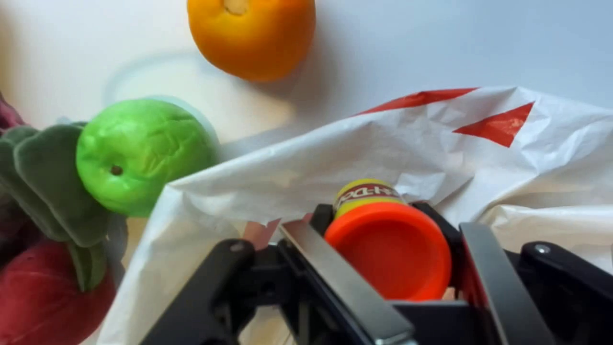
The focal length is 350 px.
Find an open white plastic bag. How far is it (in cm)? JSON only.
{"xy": [297, 167], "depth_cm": 19.2}
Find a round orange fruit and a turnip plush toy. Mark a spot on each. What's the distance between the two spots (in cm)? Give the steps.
Round orange fruit: at (258, 38), depth ≈ 18.9 cm
Turnip plush toy: at (52, 292), depth ≈ 24.2 cm
Difference in the image plane ≈ 21.4 cm
Depth difference = 24.2 − 18.9 = 5.3 cm
Straight-line distance = √(difference in the image plane² + depth difference²) = √(21.4² + 5.3²) = 22.0 cm
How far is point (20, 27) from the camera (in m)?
0.262
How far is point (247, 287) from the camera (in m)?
0.094
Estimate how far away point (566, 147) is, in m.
0.201
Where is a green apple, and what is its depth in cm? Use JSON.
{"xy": [143, 153], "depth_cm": 20.2}
